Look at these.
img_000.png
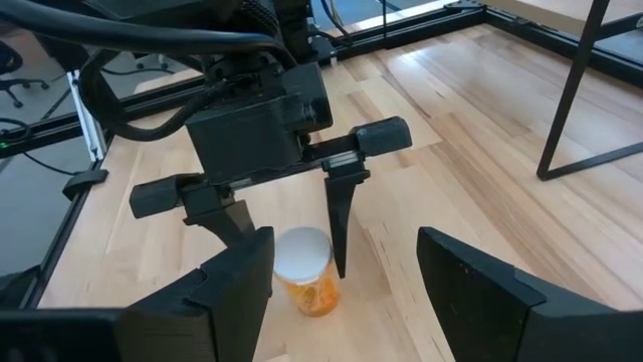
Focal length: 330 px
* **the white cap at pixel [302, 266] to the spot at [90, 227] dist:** 32.6 cm
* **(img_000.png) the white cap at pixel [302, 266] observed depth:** 22.1 cm
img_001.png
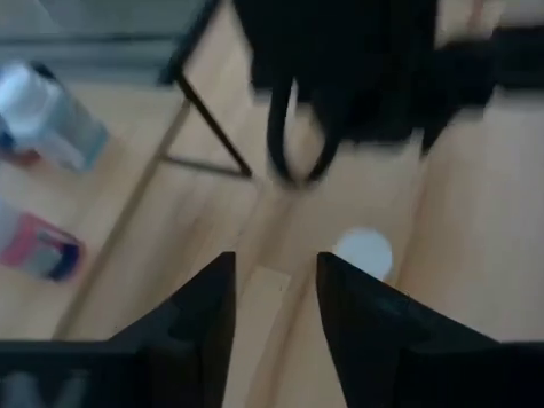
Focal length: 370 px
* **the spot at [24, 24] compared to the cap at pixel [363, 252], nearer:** The cap at pixel [363, 252]
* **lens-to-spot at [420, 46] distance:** 18.1 cm
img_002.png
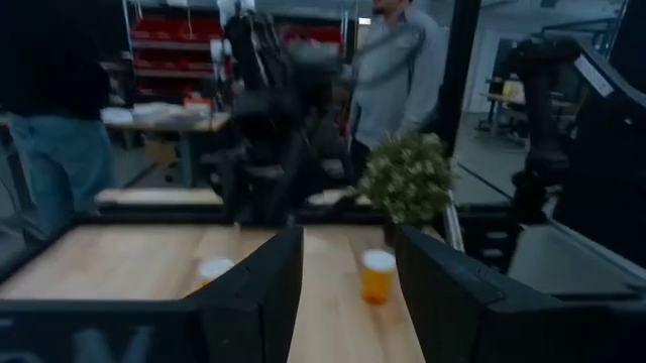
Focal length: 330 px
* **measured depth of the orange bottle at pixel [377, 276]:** 45.9 cm
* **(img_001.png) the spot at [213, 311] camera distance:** 6.9 cm
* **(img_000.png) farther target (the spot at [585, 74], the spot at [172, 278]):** The spot at [585, 74]
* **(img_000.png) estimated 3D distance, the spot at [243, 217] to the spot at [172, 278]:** 14.2 cm
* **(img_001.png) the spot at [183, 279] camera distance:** 40.6 cm
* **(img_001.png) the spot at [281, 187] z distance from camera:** 42.0 cm
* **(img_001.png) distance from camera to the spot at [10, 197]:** 33.5 cm
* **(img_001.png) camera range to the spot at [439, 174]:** 37.0 cm
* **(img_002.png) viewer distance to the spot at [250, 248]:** 60.2 cm
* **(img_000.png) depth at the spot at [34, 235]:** 40.9 cm
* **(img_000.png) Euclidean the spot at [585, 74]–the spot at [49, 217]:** 74.9 cm
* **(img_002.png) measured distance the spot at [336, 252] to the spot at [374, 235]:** 10.8 cm
